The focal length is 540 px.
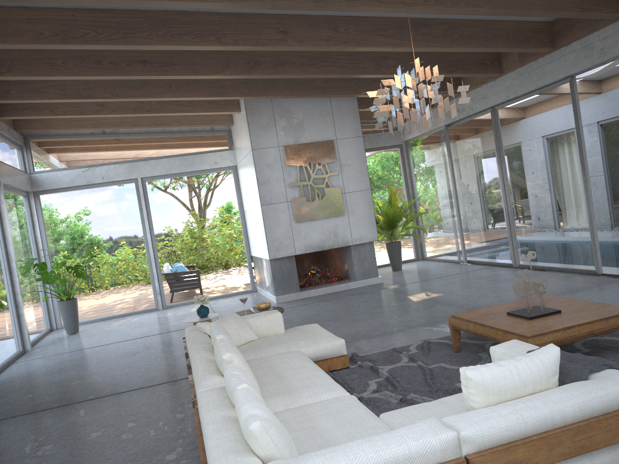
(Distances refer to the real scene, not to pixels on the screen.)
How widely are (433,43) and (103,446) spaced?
19.0 feet

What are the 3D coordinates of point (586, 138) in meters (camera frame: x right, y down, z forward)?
(6.48, -2.18, 12.54)

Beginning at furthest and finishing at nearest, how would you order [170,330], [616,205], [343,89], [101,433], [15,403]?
1. [616,205]
2. [343,89]
3. [170,330]
4. [15,403]
5. [101,433]

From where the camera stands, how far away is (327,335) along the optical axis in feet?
16.4

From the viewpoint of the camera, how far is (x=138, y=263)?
10.7 metres

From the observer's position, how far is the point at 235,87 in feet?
27.9

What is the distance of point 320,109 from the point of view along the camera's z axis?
9493mm

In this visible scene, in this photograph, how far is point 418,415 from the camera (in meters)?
2.82

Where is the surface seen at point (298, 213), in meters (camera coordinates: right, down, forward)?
(-0.18, -0.32, 9.34)

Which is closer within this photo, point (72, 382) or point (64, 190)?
point (72, 382)

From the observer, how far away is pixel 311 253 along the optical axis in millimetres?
11593

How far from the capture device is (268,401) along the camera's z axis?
3391mm

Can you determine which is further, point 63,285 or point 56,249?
point 56,249

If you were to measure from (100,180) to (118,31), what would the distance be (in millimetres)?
5227

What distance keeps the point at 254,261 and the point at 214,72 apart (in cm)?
473

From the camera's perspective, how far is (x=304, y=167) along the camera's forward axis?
9385 mm

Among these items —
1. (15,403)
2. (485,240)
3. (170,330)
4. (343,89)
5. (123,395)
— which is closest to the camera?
(123,395)

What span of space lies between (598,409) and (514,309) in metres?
2.46

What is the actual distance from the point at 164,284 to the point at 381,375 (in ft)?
24.0

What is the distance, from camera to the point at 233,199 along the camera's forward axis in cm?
1123

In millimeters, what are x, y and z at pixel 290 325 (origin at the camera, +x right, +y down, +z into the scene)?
(-255, 1260, 7183)

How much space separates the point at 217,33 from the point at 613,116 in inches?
375

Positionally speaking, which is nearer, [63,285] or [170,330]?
[170,330]
